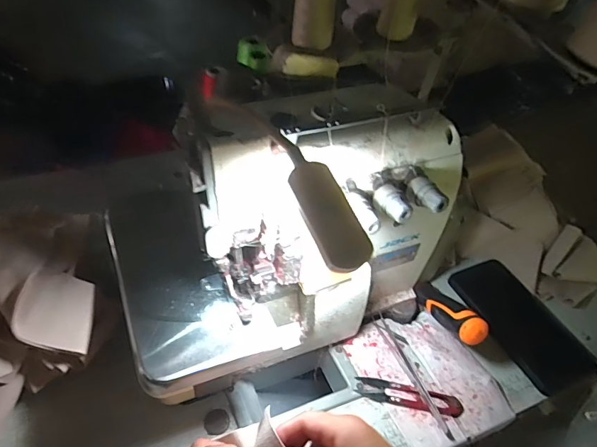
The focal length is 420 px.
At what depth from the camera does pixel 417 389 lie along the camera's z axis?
42.9cm

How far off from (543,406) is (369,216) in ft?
1.031

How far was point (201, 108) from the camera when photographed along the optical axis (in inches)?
12.11

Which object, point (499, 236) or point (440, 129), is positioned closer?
point (440, 129)

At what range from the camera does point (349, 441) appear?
0.270 metres

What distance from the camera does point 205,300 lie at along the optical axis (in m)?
0.354

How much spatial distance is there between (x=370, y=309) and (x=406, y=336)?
49 millimetres

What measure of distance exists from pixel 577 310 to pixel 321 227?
42.8 cm

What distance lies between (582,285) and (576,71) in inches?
10.09

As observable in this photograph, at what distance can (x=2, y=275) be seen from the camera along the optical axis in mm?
333

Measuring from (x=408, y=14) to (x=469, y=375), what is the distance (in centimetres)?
47.1

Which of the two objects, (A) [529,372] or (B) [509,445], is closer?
(A) [529,372]

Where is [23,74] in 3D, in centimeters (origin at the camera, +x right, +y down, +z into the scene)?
(-113.9, -61.2, 170.0)

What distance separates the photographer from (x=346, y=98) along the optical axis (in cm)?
37.6

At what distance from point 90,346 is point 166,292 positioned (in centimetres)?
8.5

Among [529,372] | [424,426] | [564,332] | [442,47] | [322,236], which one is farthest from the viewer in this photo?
[442,47]

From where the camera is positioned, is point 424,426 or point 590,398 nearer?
point 424,426

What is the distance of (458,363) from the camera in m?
0.449

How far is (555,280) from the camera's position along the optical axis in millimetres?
551

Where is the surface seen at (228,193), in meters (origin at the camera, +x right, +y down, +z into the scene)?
(-0.052, -0.020, 0.302)

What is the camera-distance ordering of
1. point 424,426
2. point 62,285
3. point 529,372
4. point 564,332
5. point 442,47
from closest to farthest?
point 62,285 → point 424,426 → point 529,372 → point 564,332 → point 442,47

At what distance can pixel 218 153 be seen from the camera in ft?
0.939

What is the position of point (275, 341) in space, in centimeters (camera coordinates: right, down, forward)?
(-2.4, 11.6, 39.9)
